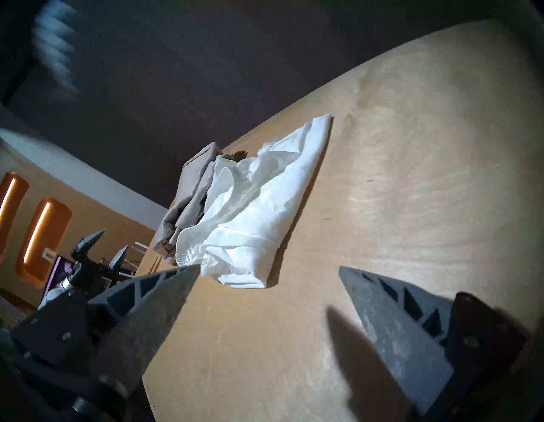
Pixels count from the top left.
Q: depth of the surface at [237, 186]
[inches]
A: 10 in
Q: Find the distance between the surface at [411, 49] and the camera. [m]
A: 0.21 m
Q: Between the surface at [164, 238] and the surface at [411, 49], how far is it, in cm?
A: 44 cm
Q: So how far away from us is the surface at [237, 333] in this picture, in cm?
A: 20 cm
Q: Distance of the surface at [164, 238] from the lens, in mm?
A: 311 mm
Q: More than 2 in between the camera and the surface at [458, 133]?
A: yes
